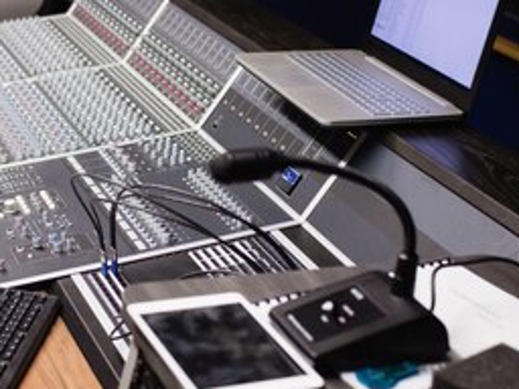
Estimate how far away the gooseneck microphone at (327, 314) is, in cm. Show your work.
Edges: (267, 147), (361, 367)
Actual size across the line of sight: about 24.9 cm
Size in the image = sqrt((361 - 267)^2 + (367 - 147)^2) = 239 px
Focal length: about 1140 px
Depth = focal length * actual size / size in the image = 1140 * 24.9 / 239 = 118.8 cm
